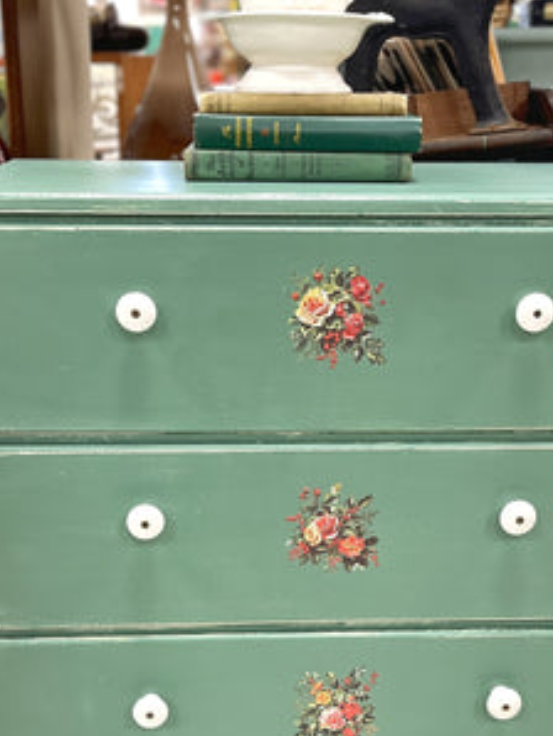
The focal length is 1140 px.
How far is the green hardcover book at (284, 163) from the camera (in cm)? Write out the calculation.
Opposite edges: (183, 164), (413, 170)
True size ≈ 24.3 cm
Apparent size = √((413 - 183)² + (170 - 164)²) = 230 px
Distance = focal length × true size / apparent size = 1140 × 24.3 / 230 = 120.4 cm
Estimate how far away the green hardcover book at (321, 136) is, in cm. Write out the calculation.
Opposite edges: (193, 132), (421, 136)
True size ≈ 24.1 cm
Apparent size = √((421 - 193)² + (136 - 132)²) = 228 px
Distance = focal length × true size / apparent size = 1140 × 24.1 / 228 = 120.5 cm
